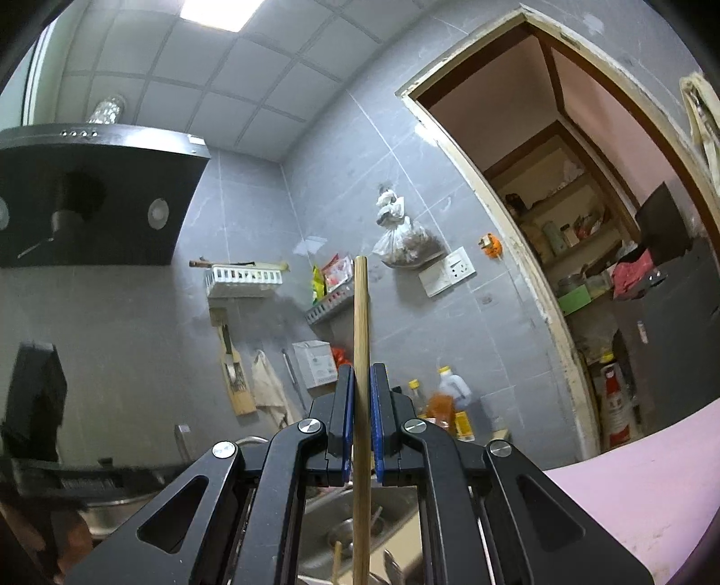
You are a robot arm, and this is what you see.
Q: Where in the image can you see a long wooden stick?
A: (362, 315)
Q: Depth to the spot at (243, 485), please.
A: In this image, the depth of the spot at (243, 485) is roughly 6.3 centimeters.
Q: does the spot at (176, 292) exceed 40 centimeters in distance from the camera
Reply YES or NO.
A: YES
